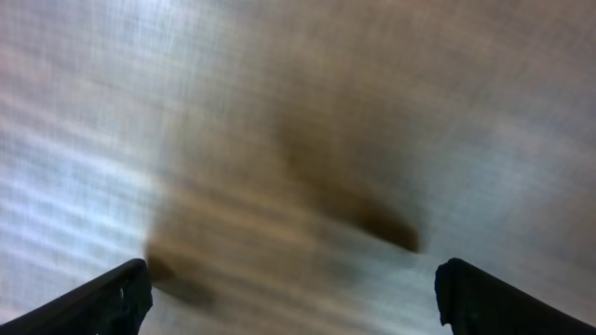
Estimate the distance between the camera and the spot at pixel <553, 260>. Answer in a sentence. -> The spot at pixel <553, 260> appears at a camera distance of 10.8 cm.
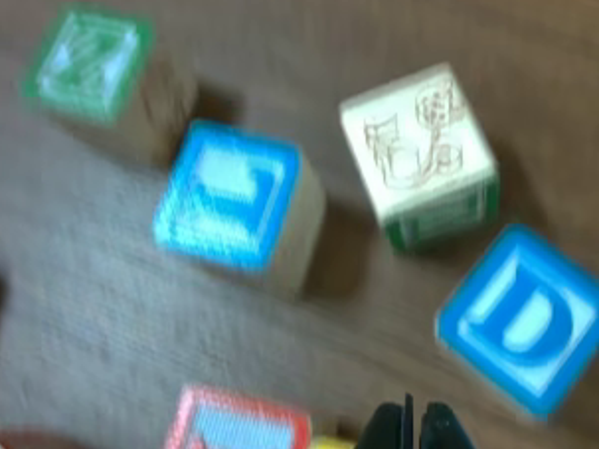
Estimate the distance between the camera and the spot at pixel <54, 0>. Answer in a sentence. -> The spot at pixel <54, 0> appears at a camera distance of 23.1 cm.
